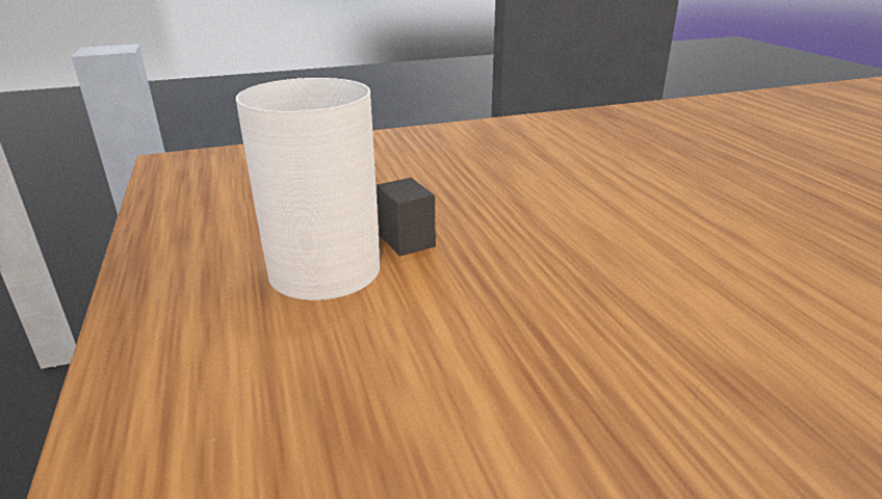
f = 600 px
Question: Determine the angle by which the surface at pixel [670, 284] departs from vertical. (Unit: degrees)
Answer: 90

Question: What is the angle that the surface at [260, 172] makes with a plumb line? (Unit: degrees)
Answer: 1

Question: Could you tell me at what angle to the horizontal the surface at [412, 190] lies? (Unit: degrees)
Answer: 0

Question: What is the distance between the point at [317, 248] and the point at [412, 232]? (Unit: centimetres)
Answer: 8.0

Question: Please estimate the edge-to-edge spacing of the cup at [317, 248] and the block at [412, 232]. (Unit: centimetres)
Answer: 1.4

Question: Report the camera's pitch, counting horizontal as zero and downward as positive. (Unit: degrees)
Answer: 29

